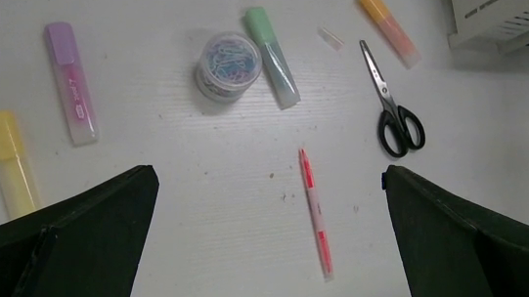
The horizontal direction the purple highlighter near x=60, y=33 must move in the image to reach the green highlighter near x=259, y=27 is right.
Horizontal side of the orange highlighter near x=371, y=1 where the fingertips appear: left
